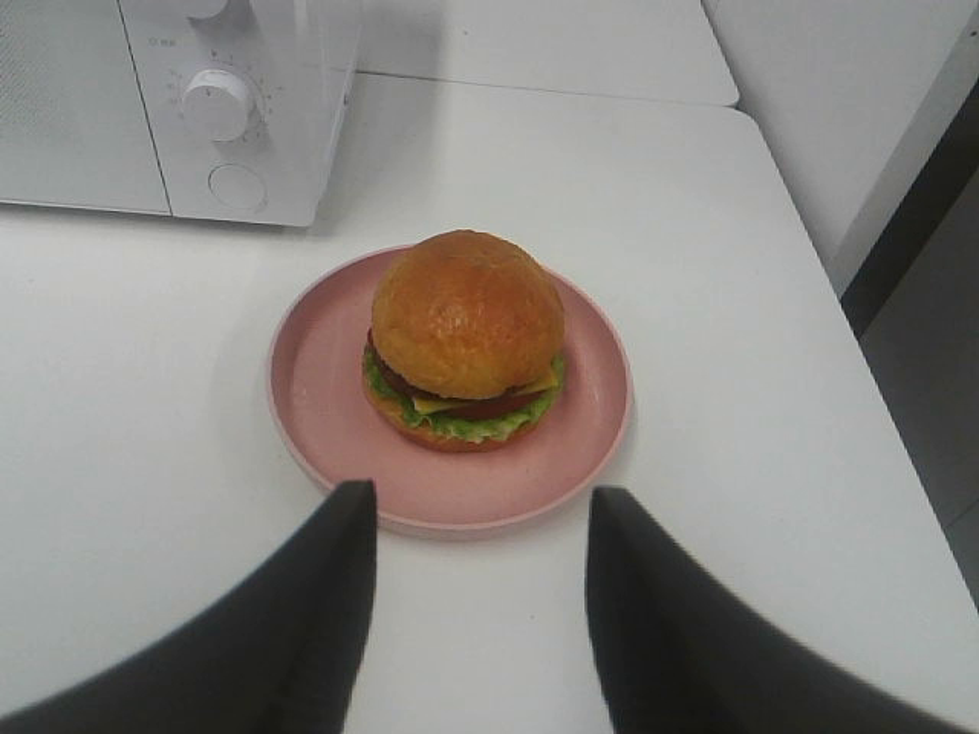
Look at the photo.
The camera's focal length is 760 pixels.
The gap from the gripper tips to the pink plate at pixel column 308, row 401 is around 32.5 cm.
